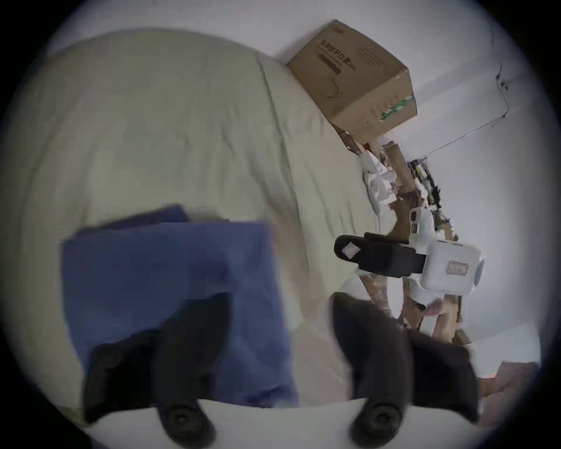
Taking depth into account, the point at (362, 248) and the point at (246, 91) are 41.1 cm apart.
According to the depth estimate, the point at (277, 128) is 32.9 cm from the camera.
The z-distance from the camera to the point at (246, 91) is 30.9 cm.
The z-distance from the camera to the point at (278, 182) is 27.6 cm.
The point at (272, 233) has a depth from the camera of 23.5 cm.
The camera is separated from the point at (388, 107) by 62.3 cm.
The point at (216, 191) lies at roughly 19.7 cm from the camera.
